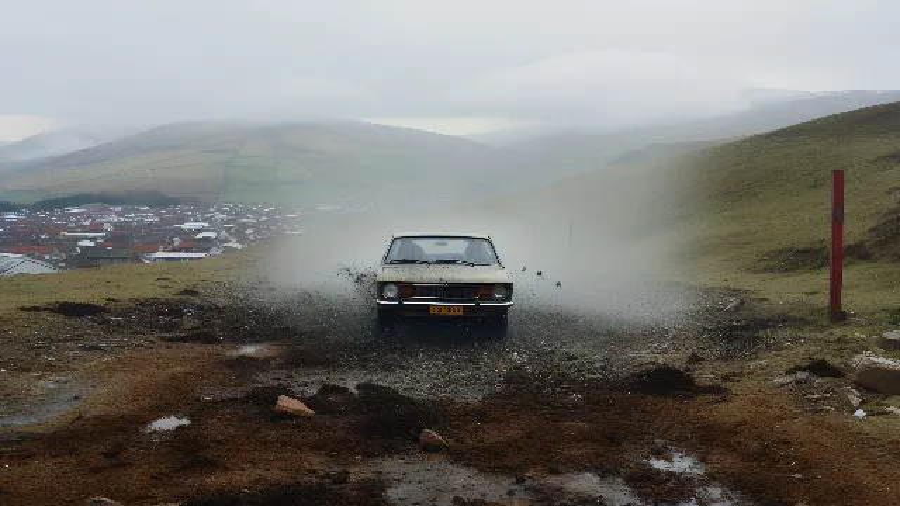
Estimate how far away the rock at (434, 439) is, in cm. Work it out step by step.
Edge pixels: (419, 441), (446, 441)
True span ≈ 22.8 cm
Span in the image = 446 − 419 = 27 px
Focal length ≈ 720 px
Distance = focal length × true span ÷ span in the image = 720 × 22.8 ÷ 27 = 608.0 cm
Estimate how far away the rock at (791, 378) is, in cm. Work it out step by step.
Edge pixels: (773, 382), (810, 375)
True span ≈ 39.8 cm
Span in the image = √((810 − 773)² + (382 − 375)²) = 38 px
Distance = focal length × true span ÷ span in the image = 720 × 39.8 ÷ 38 = 754.1 cm
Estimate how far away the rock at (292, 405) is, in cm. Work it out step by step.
Edge pixels: (275, 405), (314, 412)
True span ≈ 37.7 cm
Span in the image = √((314 − 275)² + (412 − 405)²) = 40 px
Distance = focal length × true span ÷ span in the image = 720 × 37.7 ÷ 40 = 678.6 cm
